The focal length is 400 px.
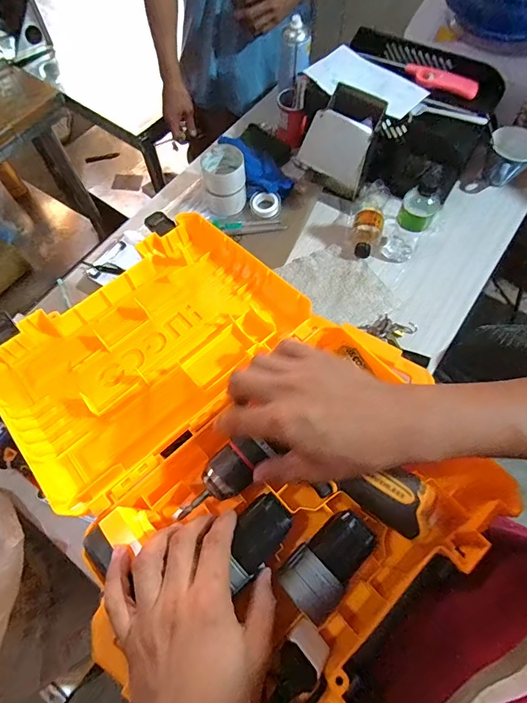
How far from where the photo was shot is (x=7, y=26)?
51.42 inches

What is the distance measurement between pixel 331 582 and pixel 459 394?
17.5 centimetres

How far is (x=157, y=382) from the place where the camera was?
43.3 centimetres

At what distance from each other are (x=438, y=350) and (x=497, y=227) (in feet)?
1.10

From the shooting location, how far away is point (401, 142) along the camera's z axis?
2.460ft

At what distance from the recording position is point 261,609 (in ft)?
0.97

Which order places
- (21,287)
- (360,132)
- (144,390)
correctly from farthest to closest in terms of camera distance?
(21,287) → (360,132) → (144,390)

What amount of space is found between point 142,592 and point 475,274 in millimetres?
764

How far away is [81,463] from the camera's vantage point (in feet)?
1.31

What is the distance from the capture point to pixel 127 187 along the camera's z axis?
1.88 meters

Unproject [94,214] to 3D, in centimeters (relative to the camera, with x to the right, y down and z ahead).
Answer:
(-68.9, -56.0, 162.6)

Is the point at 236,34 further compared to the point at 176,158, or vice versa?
the point at 176,158

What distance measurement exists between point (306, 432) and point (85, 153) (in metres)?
2.29

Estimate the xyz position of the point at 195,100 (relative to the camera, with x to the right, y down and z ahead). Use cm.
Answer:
(-18.9, -69.5, 110.2)

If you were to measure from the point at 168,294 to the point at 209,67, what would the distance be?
2.796 feet

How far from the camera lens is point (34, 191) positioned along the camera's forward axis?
74.23 inches

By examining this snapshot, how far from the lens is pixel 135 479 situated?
353 mm

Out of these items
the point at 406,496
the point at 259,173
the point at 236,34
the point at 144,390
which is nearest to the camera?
the point at 406,496

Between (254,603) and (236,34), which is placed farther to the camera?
(236,34)

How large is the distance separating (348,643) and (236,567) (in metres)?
0.10

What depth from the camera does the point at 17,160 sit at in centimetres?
182.5

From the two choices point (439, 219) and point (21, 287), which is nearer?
point (439, 219)

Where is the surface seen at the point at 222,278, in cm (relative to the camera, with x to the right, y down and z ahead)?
(-5.1, -9.1, 49.6)
